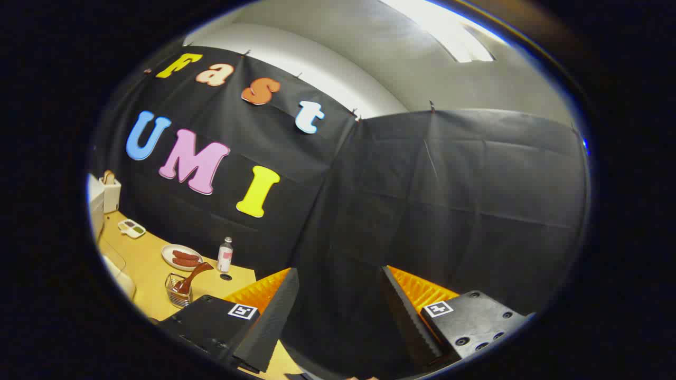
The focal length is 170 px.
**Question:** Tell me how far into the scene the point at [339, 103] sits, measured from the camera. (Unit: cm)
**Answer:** approximately 112 cm

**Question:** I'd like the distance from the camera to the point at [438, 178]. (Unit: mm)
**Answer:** approximately 639 mm

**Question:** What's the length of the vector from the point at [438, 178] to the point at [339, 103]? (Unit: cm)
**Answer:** approximately 96 cm

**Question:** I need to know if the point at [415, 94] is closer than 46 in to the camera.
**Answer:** no

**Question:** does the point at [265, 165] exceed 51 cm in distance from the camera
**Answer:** yes

